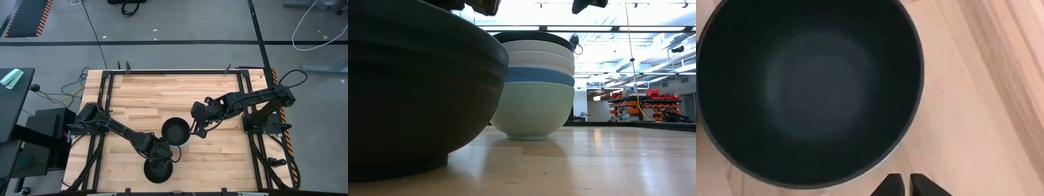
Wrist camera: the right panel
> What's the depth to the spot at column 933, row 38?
36.8 centimetres.
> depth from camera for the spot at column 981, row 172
33.0 centimetres.
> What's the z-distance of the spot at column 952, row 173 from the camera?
33.2 centimetres.
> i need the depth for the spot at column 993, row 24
36.6 centimetres.
